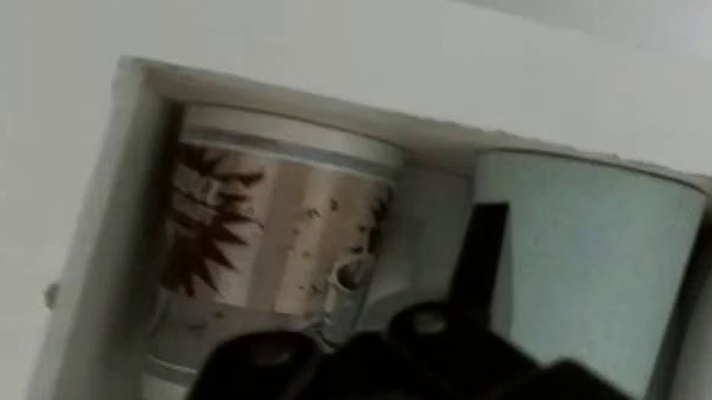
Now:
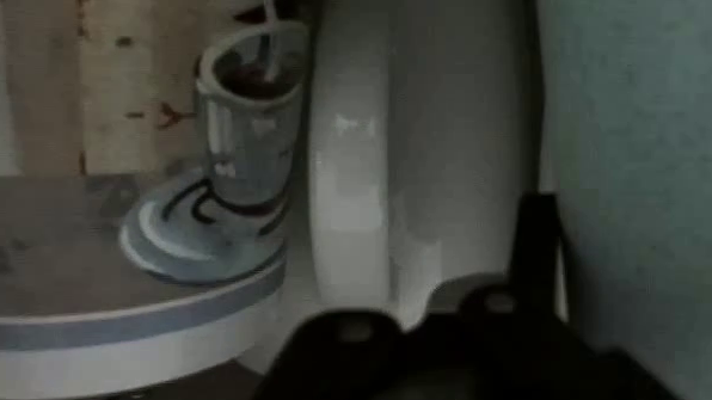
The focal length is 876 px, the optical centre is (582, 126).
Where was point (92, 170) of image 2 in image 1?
[276, 309]
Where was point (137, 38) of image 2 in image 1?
[311, 253]
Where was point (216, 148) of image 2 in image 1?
[327, 309]
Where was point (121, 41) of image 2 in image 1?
[304, 253]
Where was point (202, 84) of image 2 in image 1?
[330, 278]
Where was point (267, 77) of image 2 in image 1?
[355, 279]
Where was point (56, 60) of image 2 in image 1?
[277, 258]
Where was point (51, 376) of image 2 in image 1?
out of view
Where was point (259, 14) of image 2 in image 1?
[360, 250]
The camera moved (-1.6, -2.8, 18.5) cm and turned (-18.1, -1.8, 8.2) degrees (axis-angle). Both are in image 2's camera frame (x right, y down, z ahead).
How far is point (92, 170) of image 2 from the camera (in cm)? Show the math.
In image 1: (276, 309)
Lens distortion: small
Without the rotation = (276, 309) rotated by (18.1, 1.8, -8.2) degrees = (322, 68)
Disparity in x = 322 - 92 = 230 px
Pixels from centre = 322 - 582 = -260 px
Depth = (focal length * move right - pixels from centre * move ahead) / disparity = (876 * (-1.6) - (-260) * 18.5) / 230 = (-1401.6 - (-4810)) / 230 = 3408.4 / 230 = 14.8 cm
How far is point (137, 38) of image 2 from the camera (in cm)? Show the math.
In image 1: (311, 253)
Lens distortion: small
Without the rotation = (311, 253) rotated by (18.1, 1.8, -8.2) degrees = (342, 10)
Disparity in x = 342 - 137 = 205 px
Pixels from centre = 342 - 582 = -240 px
Depth = (focal length * move right - pixels from centre * move ahead) / disparity = (876 * (-1.6) - (-240) * 18.5) / 205 = (-1401.6 - (-4440)) / 205 = 3038.4 / 205 = 14.8 cm
